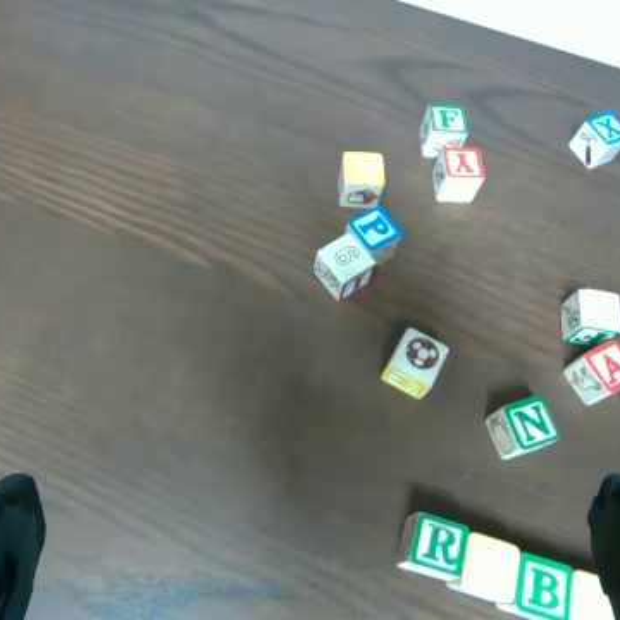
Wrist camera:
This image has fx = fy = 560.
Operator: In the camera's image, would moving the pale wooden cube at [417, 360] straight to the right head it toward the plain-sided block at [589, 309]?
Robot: yes
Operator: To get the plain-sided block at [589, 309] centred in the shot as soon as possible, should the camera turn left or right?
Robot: right
